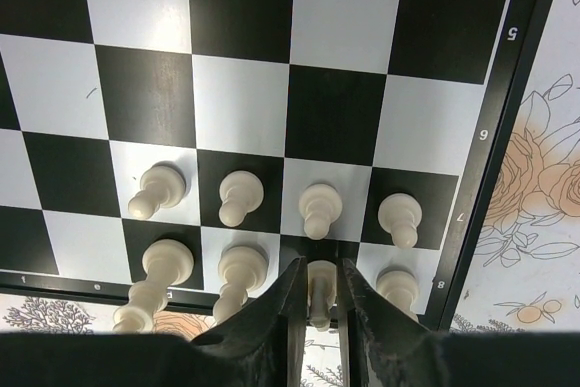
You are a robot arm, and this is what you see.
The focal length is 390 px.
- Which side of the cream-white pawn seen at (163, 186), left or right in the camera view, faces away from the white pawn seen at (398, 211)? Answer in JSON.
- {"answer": "left"}
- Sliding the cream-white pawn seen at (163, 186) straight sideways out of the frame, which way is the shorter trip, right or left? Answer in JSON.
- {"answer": "left"}
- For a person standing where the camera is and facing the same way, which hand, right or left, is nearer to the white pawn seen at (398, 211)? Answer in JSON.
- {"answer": "right"}
